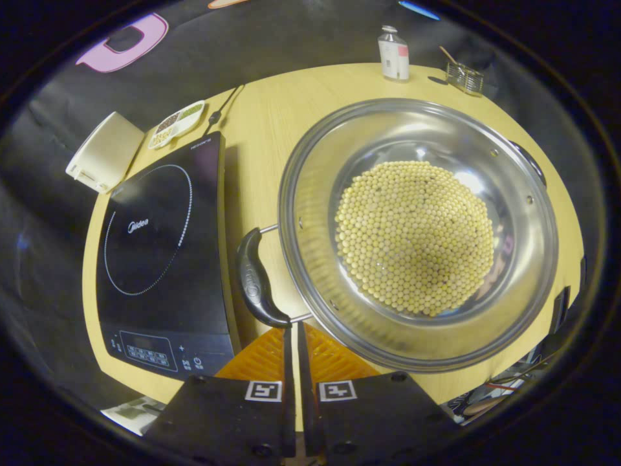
Estimate the true distance between point 443,178 and point 388,207. [metres] The straight-line distance between point 443,178 and point 388,207 is 0.092 m.
Determine whether point 229,112 or point 443,178 is closer to the camera. Checking point 229,112 against point 443,178, the one with less depth is point 443,178.
point 220,150 further than 0.1 m from cam
Reply YES or NO. YES
Report the depth value at point 388,207. [metres] From the viewpoint of this photo, point 388,207 is 0.209 m away.
